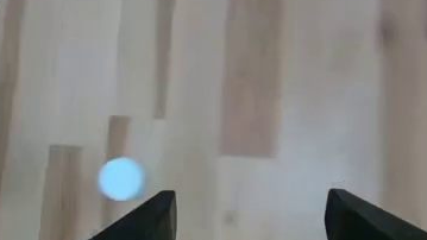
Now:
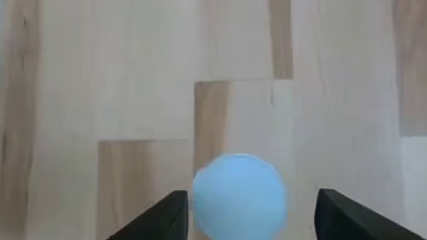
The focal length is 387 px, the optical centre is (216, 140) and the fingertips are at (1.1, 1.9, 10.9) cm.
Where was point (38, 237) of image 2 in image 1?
[4, 206]
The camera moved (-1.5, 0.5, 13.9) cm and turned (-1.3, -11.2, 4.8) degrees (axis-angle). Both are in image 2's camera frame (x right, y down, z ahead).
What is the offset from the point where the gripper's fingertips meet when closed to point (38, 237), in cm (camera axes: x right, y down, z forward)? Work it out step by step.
In image 1: (4, 206)
Lens distortion: small
Without the rotation = (4, 206) rotated by (1.3, 11.2, -4.8) degrees = (100, 205)
Disparity in x = 100 - 38 = 62 px
Pixels from centre = 100 - 216 = -116 px
Depth = (focal length · move right - pixels from centre · move ahead) / disparity = (387 · (-1.5) - (-116) · 13.9) / 62 = (-580.5 - (-1612.4)) / 62 = 1031.9 / 62 = 16.6 cm
Right of the camera = (x - centre x) · depth / focal length = (38 - 216) · 16.6 / 387 = -7.6 cm
Down from the camera = (y - centre y) · depth / focal length = (237 - 140) · 16.6 / 387 = 4.2 cm
Offset = (right, down, depth) - fingertips = (-7.6, 4.2, 16.6) - (1.1, 1.9, 10.9) = (-8.7, 2.3, 5.7) cm
Between the fingers? no
